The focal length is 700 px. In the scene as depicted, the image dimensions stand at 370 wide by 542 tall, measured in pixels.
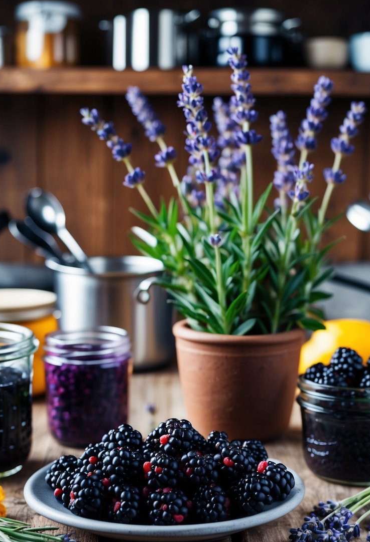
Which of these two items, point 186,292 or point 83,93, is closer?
point 186,292

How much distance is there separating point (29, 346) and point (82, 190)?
1.10 meters

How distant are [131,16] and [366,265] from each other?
92cm

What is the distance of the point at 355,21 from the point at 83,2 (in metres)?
0.72

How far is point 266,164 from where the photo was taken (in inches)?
76.4

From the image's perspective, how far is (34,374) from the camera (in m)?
1.21

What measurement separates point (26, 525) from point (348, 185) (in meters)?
1.48

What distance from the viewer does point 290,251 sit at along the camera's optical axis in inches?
39.8

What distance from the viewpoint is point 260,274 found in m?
0.95

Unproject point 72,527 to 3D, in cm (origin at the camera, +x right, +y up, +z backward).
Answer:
(-12, -27, -72)

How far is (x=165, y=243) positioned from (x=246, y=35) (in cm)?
77

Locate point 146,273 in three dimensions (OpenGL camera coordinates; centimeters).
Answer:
(-7, 0, -134)

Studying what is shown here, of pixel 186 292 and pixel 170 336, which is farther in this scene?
pixel 170 336

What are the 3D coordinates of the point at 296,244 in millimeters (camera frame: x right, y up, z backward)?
(163, 39, -1026)

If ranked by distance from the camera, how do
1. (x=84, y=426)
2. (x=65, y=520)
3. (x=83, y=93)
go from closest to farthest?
(x=65, y=520)
(x=84, y=426)
(x=83, y=93)

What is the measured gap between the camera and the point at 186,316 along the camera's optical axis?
3.29ft

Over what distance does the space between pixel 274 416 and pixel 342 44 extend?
3.55ft

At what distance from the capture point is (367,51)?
1.68 meters

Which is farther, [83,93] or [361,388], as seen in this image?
[83,93]

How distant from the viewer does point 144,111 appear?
106cm

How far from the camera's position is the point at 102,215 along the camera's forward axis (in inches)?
77.3

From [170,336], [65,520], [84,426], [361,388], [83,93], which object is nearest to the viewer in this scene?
[65,520]

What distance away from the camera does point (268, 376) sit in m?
0.95
